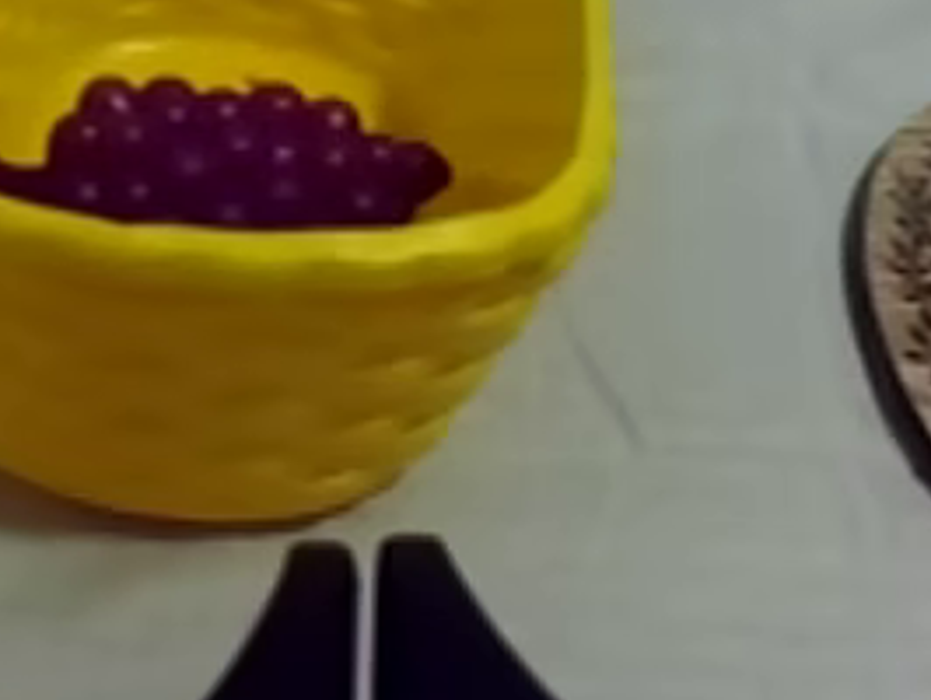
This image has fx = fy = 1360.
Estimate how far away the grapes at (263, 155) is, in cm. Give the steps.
Actual size ≈ 11.9 cm
Endpoints: (48, 148), (446, 162)
Apparent size = √((446 − 48)² + (162 − 148)²) = 398 px
Depth = focal length × actual size / apparent size = 1360 × 11.9 / 398 = 40.7 cm
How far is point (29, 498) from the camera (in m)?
0.338
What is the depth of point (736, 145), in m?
0.475
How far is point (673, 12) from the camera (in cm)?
53.9
